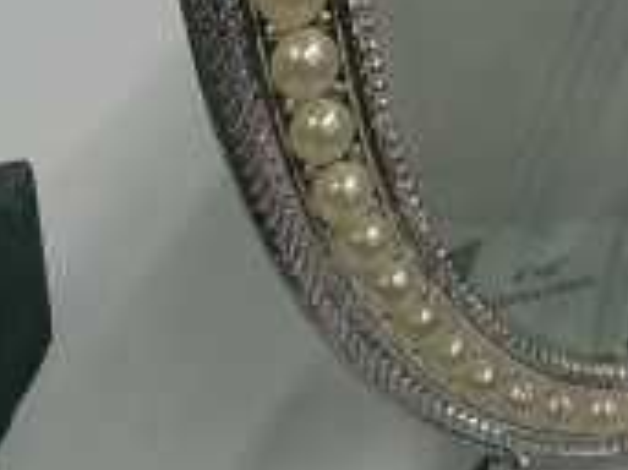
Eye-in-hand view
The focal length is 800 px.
Input: depth from camera for pixel 347,93
Output: That's 0.088 metres.
Input: Who's closer to the camera, pixel 53,420 or pixel 280,126?
Output: Pixel 280,126 is nearer.
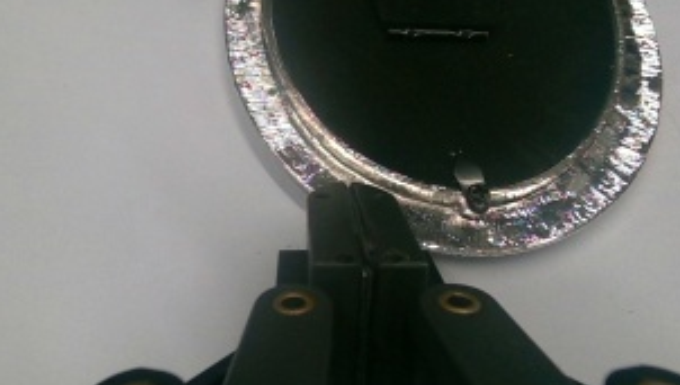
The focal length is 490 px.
Input: depth from camera for pixel 543,120
Output: That's 0.134 metres.
Input: Who's closer to the camera, pixel 372,374 or pixel 548,296?
Output: Pixel 372,374 is nearer.
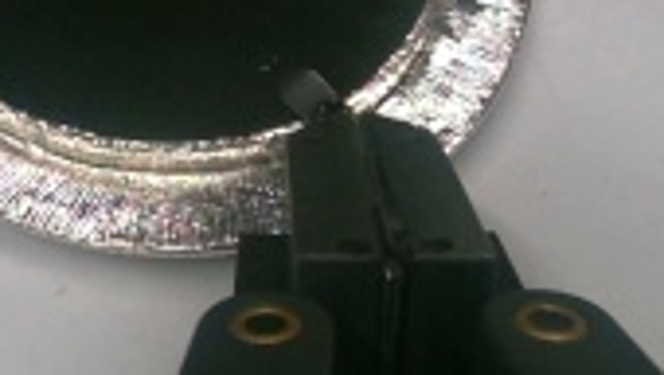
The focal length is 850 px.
Input: depth from camera for pixel 220,244
Output: That's 0.104 metres.
